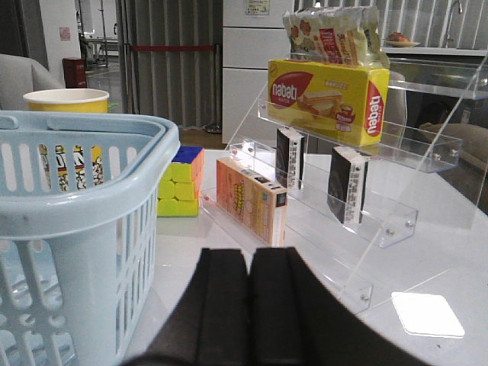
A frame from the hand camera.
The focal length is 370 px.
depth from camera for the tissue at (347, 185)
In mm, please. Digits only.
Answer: 405
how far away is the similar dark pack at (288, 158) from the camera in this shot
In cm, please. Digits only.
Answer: 48.9
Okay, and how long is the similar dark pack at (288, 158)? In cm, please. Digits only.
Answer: 7.9
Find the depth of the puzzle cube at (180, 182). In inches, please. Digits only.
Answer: 22.1
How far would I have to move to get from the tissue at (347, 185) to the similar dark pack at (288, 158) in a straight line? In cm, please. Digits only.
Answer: 10.4
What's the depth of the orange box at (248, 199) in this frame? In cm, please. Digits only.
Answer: 52.2
